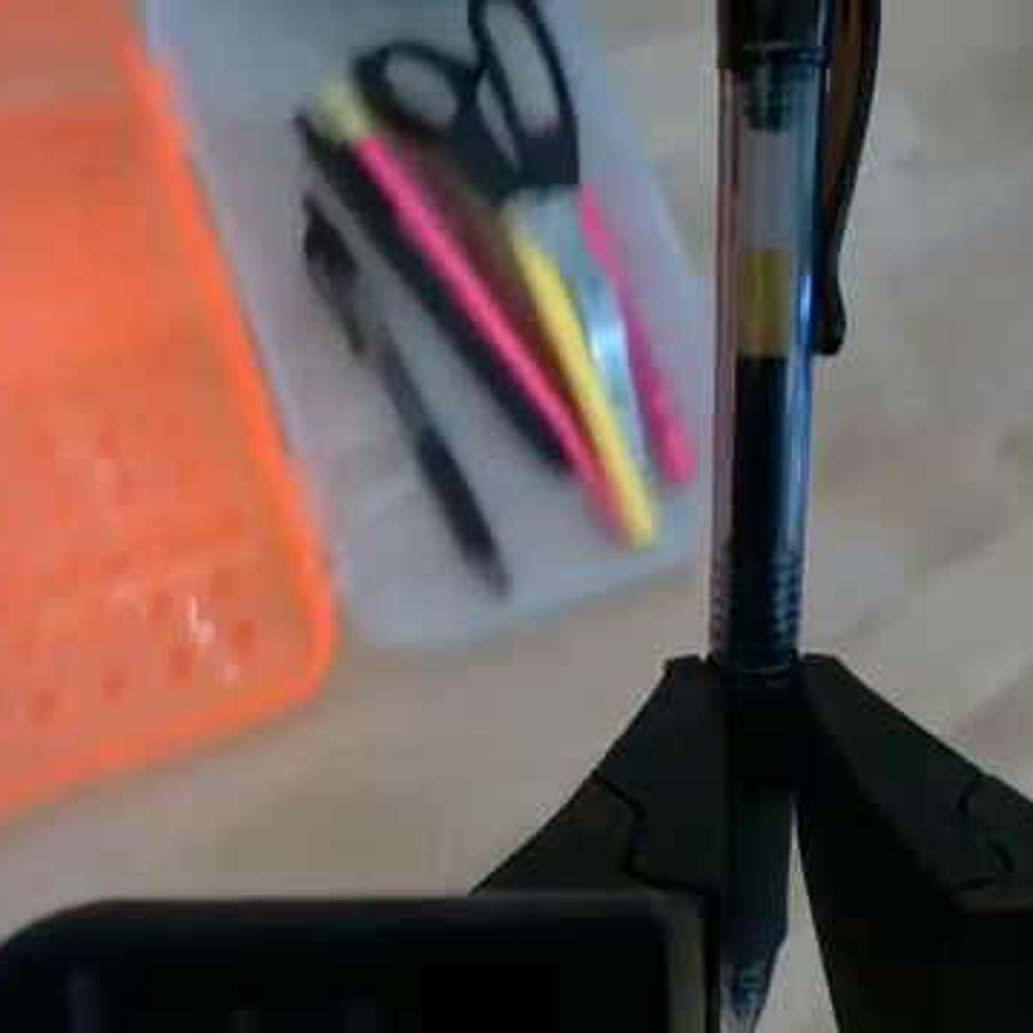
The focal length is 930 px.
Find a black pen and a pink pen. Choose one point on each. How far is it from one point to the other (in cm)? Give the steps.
Black pen: pixel (328, 256), depth ~ 29.4 cm
Pink pen: pixel (647, 374), depth ~ 31.8 cm
Difference in the image plane ~ 10.6 cm
Depth difference = 31.8 - 29.4 = 2.4 cm
Straight-line distance = sqrt(difference in the image plane**2 + depth difference**2) = sqrt(10.6**2 + 2.4**2) = 10.9 cm
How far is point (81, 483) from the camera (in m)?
0.26
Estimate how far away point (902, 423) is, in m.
0.36
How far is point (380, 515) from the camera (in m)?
0.28
